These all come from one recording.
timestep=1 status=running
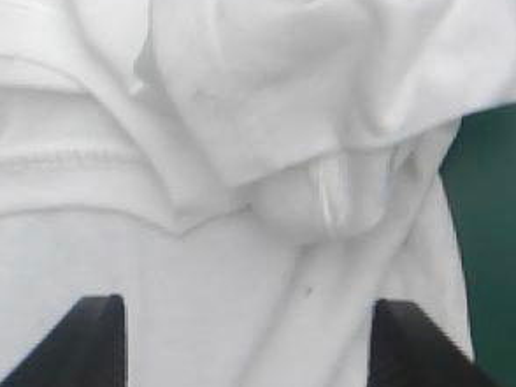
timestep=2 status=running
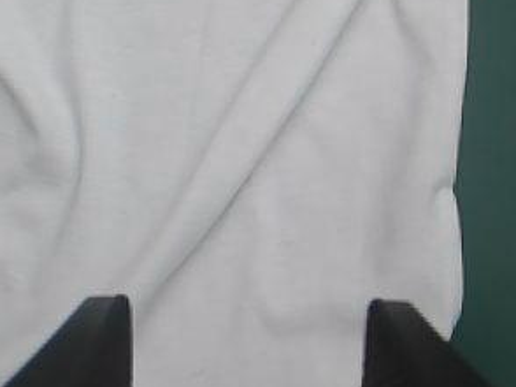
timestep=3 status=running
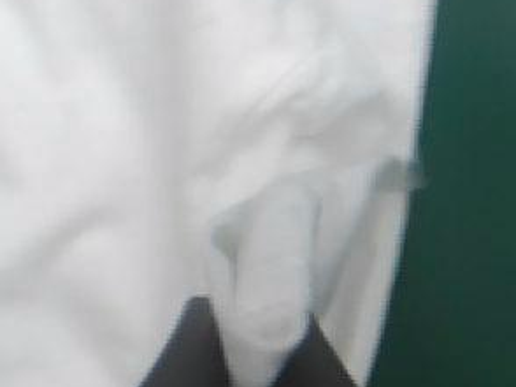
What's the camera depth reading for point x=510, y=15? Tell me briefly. 18.8 cm, roughly.
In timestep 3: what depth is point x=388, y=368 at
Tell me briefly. 21.9 cm.
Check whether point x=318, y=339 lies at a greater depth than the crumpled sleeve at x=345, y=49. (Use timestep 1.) yes
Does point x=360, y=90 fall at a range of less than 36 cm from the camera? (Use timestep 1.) yes
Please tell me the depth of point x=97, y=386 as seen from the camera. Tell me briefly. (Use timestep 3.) I'd estimate 23.3 cm.
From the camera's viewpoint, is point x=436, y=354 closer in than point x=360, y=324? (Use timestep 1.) yes
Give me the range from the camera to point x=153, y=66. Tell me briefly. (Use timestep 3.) Roughly 20.5 cm from the viewpoint.
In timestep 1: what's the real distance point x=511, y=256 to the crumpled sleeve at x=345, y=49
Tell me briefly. Around 9.1 cm, point to point.
